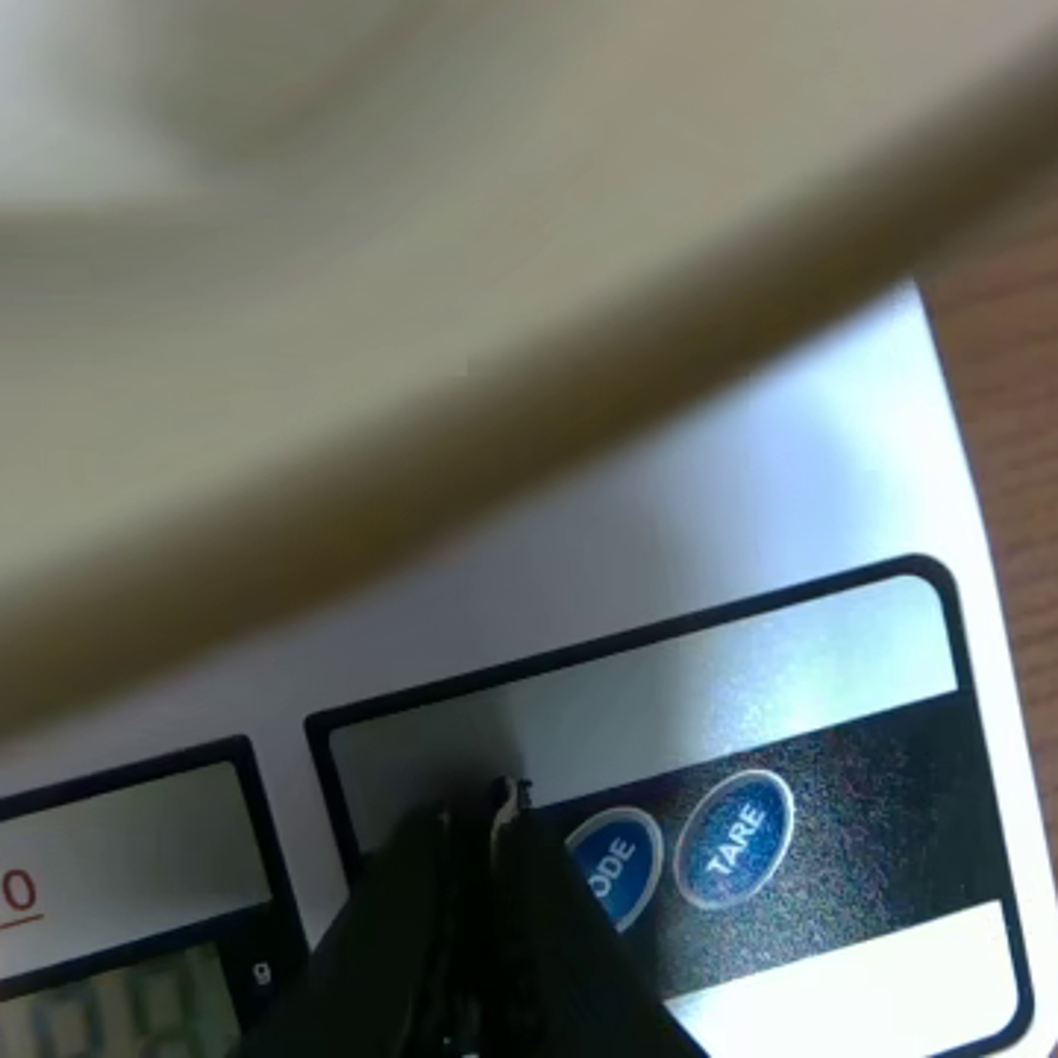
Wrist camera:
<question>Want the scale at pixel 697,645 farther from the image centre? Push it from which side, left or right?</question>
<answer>left</answer>
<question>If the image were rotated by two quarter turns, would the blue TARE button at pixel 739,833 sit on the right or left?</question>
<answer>left</answer>
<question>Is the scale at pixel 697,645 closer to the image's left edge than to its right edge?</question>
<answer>no</answer>
